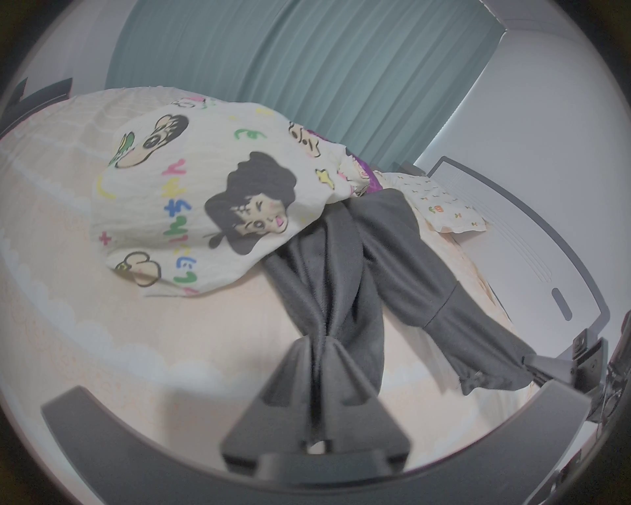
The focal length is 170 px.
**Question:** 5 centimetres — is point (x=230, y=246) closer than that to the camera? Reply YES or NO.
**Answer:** NO

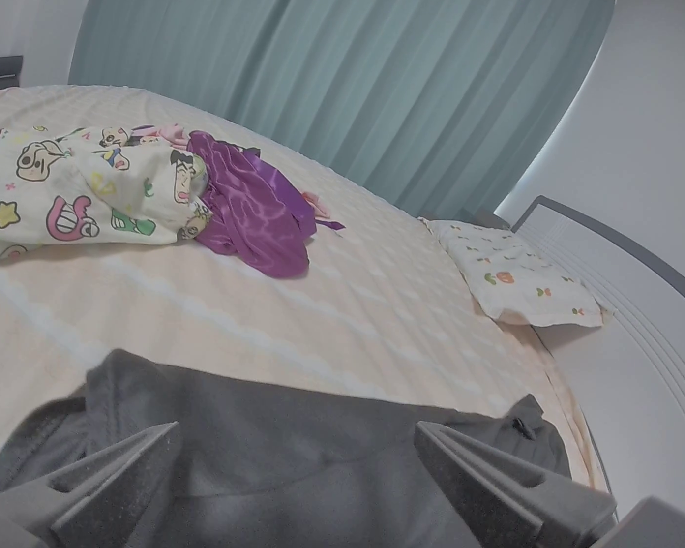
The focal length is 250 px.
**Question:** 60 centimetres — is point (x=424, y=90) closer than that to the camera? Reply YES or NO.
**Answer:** NO

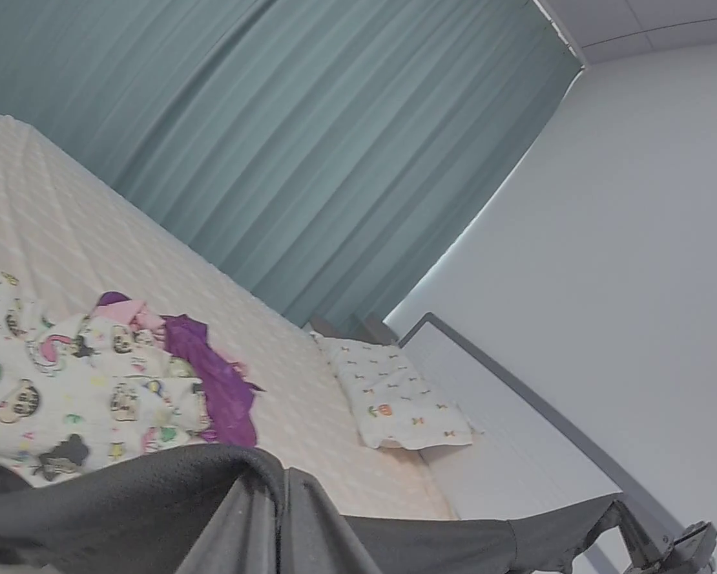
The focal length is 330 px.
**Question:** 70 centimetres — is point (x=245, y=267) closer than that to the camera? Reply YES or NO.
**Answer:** NO

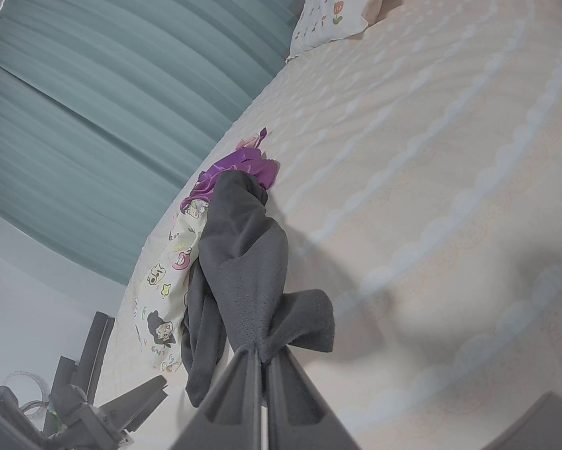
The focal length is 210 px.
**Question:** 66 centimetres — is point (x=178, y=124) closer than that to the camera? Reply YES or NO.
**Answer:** NO

